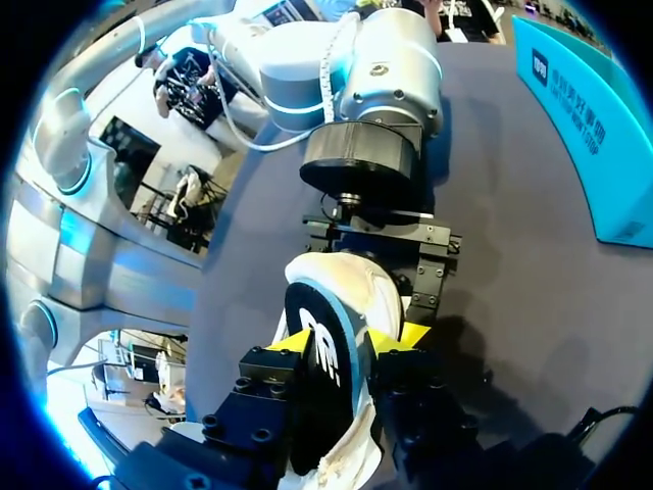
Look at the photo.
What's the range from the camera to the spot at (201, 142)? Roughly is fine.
I'd say 226 centimetres.
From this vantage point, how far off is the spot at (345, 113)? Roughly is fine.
It's about 17 centimetres away.
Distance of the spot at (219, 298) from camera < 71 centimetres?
Yes
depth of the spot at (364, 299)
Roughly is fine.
Around 11 centimetres.
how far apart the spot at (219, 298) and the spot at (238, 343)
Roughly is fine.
Just about 10 centimetres.
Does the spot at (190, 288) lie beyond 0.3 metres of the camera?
Yes
